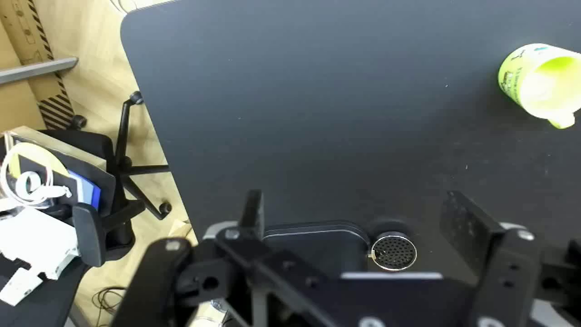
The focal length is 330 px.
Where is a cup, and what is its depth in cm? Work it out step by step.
Pixel: (517, 77)
Edge pixels: (532, 115), (552, 45)
Size in the image = sqrt((552 - 532)^2 + (115 - 45)^2) = 73 px
Actual size ≈ 9.5 cm
Depth = focal length * actual size / size in the image = 330 * 9.5 / 73 = 42.9 cm
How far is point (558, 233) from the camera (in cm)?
63.3
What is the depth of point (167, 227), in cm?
192.4
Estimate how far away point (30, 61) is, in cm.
163.7
